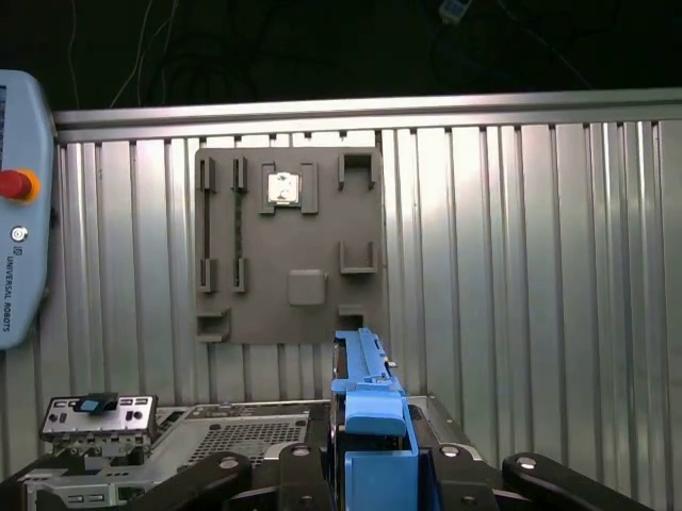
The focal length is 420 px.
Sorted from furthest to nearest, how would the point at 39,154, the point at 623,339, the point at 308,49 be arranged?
the point at 308,49
the point at 623,339
the point at 39,154

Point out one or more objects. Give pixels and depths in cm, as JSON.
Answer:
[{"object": "teach pendant", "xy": [20, 214], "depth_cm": 43.9}, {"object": "grey fixture plate", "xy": [287, 257], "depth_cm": 46.8}]

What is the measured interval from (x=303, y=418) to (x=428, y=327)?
0.563 ft

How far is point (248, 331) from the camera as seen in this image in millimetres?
469

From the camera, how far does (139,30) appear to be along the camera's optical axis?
4.334 feet

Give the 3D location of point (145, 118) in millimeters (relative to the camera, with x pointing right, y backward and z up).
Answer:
(-223, -476, 162)

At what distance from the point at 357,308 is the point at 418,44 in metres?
1.168

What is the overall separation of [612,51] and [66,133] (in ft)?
5.085

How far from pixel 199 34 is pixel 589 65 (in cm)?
124.5

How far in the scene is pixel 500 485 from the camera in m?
0.107

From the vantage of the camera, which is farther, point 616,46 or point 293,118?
point 616,46

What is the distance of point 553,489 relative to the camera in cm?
9.9

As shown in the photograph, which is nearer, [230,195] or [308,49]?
[230,195]

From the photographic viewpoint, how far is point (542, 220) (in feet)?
1.576

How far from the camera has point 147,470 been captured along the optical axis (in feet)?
1.050

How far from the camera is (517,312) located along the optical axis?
479 millimetres

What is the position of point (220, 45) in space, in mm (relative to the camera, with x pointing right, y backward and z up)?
(-382, -1318, 682)

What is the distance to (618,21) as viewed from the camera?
1.329m
